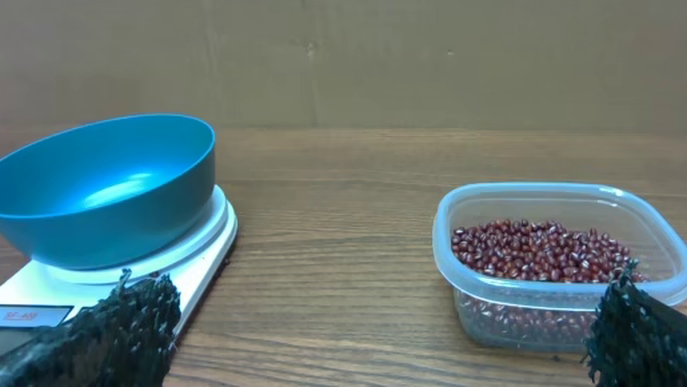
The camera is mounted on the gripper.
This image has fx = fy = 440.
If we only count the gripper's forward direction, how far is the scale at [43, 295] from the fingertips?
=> 16.9 centimeters
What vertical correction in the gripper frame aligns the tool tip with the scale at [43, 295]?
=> down 16.2 centimeters
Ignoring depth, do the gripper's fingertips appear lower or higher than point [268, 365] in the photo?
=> higher
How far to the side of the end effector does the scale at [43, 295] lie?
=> left 25.8 centimeters
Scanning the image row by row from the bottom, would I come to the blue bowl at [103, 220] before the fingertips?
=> no
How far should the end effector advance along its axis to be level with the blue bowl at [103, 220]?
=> 16.5 centimeters
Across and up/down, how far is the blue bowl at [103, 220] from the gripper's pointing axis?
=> left 19.2 centimeters, down 9.3 centimeters
